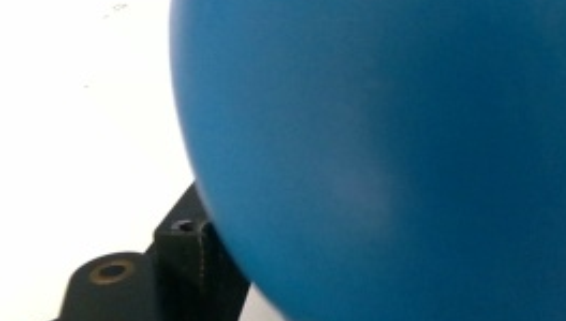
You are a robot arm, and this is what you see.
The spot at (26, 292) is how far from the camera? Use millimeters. 199 millimeters
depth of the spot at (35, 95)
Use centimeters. 25.5 centimeters
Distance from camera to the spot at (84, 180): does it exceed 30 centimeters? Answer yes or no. no
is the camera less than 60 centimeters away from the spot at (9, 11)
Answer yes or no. yes
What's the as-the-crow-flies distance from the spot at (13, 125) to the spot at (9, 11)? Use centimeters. 8.9 centimeters
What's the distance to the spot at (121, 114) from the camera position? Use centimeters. 24.3 centimeters
